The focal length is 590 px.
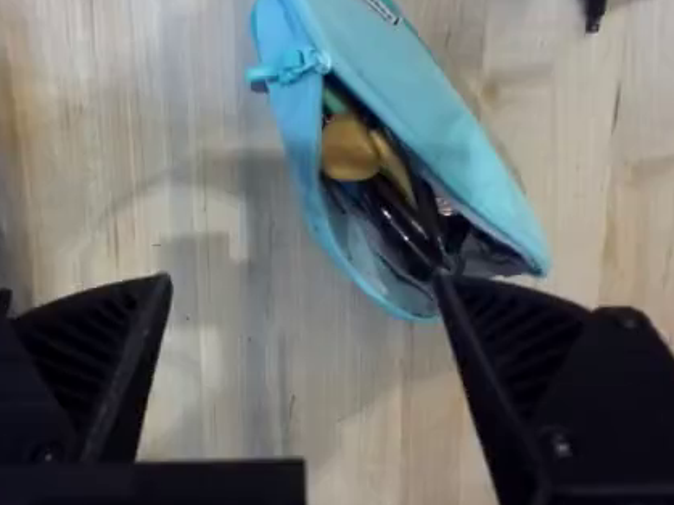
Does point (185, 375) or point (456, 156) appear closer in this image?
point (456, 156)

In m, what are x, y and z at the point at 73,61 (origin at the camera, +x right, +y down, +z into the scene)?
(-0.168, -0.121, 0.361)

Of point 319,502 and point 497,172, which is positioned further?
point 319,502

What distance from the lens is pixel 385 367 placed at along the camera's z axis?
0.429 meters

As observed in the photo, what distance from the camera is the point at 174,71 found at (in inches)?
14.50

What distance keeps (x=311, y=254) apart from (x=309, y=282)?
20mm

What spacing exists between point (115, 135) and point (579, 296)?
337mm

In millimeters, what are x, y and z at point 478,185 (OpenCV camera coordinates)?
(76, -36, 323)

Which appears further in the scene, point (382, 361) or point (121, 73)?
point (382, 361)

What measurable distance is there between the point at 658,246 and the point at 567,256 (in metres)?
0.064

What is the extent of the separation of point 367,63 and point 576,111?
0.172 metres

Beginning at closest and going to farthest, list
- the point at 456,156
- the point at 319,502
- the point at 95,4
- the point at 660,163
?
the point at 456,156
the point at 95,4
the point at 660,163
the point at 319,502

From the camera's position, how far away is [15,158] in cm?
37.2

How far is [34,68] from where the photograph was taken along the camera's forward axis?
36.0 cm

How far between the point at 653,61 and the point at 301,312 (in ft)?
0.933

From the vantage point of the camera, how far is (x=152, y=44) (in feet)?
1.192

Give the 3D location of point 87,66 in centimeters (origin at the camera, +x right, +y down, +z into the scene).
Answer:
(-15.9, -11.9, 36.3)

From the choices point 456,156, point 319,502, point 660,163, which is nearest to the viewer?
point 456,156

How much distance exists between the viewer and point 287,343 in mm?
418

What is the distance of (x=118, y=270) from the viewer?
0.395 m

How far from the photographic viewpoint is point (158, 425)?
16.73 inches

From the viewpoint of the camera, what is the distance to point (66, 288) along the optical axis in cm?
39.5

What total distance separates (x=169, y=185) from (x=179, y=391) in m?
0.149
